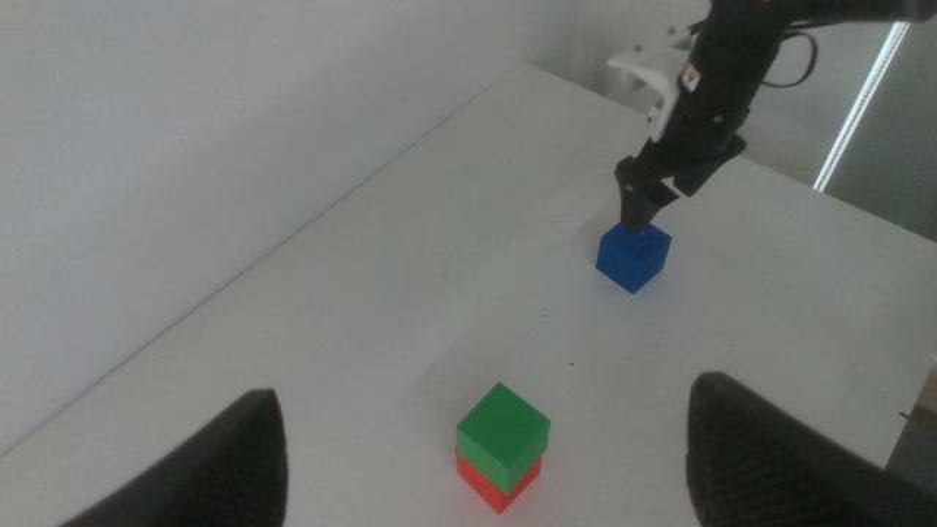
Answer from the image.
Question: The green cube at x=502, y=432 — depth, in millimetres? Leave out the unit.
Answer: 482

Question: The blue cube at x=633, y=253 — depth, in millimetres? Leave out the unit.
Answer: 664

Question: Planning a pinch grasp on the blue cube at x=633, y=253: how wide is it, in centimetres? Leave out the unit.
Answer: 6.6

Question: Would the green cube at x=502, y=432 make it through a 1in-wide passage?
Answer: nope

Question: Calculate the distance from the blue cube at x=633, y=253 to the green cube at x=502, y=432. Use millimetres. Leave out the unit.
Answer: 264

